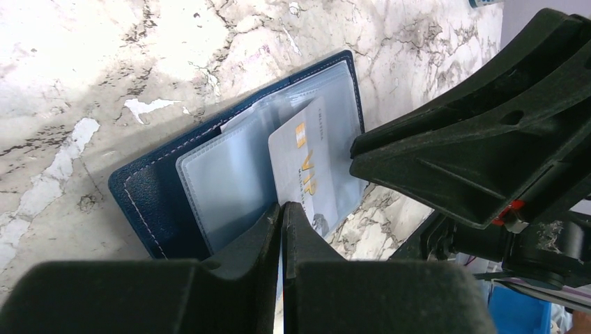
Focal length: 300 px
how far behind point (275, 142), depth-wise, is point (411, 245)?
A) 7.6 inches B) 12.4 inches C) 20.3 inches D) 33.0 inches
=> A) 7.6 inches
I need to know if point (311, 245) is closer than 7.6 inches to the camera.
A) No B) Yes
=> B) Yes
What's the camera's distance to point (444, 21)?
A) 12.7 inches B) 23.5 inches C) 80.7 inches D) 43.6 inches
=> A) 12.7 inches
Compare the depth of point (69, 49) and point (496, 229); which is closer to the camera?
A) point (69, 49) B) point (496, 229)
=> A) point (69, 49)
